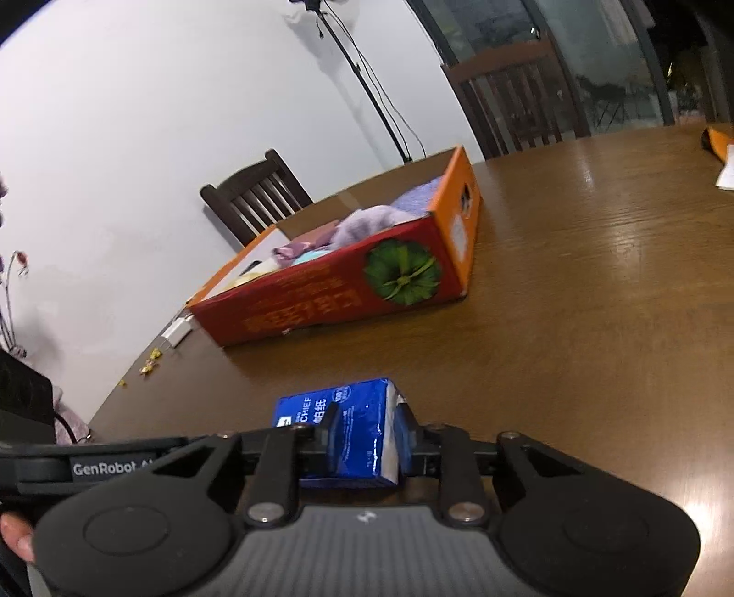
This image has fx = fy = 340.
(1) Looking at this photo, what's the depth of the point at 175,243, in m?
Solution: 0.807 meters.
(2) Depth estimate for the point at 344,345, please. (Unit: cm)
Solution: 27.8 centimeters or so.
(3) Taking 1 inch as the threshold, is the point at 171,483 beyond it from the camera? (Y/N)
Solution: Y
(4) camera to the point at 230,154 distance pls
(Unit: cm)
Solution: Looks like 97.8 centimeters.
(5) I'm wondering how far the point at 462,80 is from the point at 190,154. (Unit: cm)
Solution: Straight line: 90.0 centimeters.
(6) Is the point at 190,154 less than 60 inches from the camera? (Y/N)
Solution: Y
